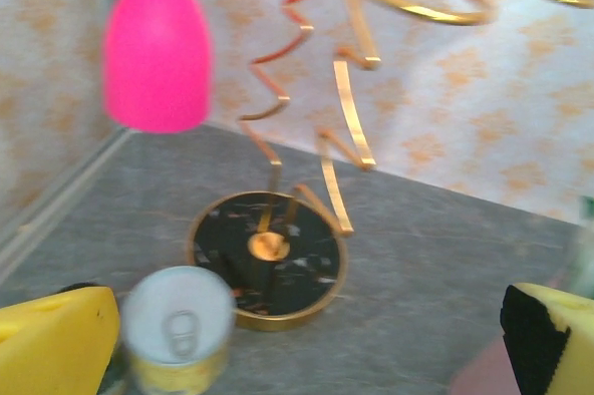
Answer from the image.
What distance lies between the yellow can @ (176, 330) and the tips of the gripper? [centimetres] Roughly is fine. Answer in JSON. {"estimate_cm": 21}
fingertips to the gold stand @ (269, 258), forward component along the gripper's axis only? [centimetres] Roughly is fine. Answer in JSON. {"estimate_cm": 23}
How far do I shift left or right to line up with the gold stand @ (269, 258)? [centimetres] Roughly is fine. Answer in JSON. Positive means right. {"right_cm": -4}
